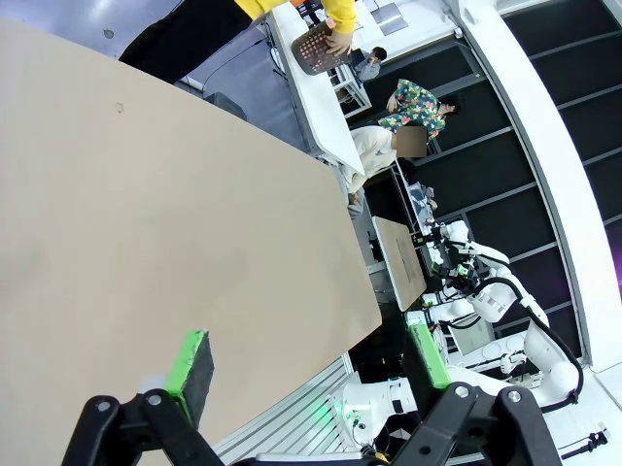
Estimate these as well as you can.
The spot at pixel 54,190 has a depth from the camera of 32.4 centimeters.
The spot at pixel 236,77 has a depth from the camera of 273.5 centimeters.
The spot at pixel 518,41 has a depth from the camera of 360.1 centimeters.
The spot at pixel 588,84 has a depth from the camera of 317.9 centimeters.
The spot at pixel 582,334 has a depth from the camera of 331.6 centimeters.
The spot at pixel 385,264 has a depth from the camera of 203.0 centimeters.
